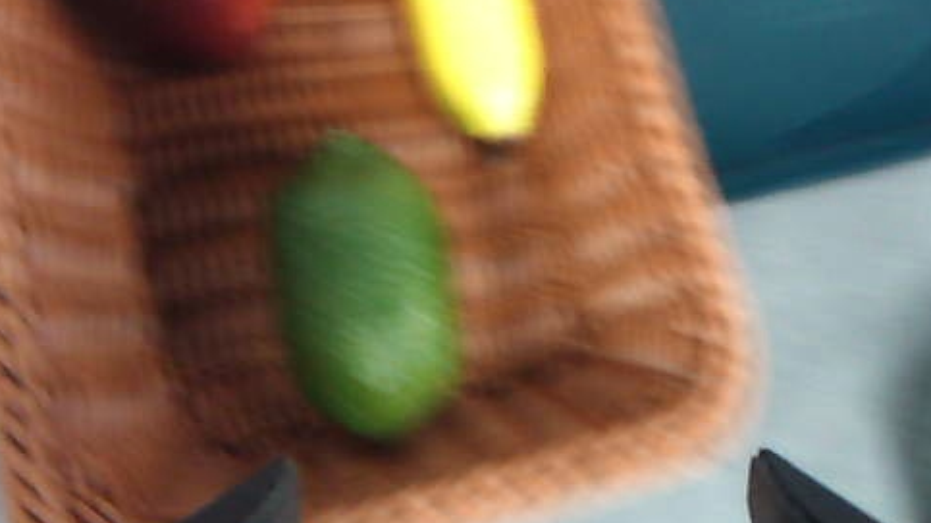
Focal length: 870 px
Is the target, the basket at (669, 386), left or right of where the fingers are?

right

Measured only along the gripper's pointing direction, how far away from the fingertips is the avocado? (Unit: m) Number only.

0.110

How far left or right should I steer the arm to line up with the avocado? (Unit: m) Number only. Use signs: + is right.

-0.044

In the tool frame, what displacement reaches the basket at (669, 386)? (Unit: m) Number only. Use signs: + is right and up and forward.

0.041, -0.052, 0.124

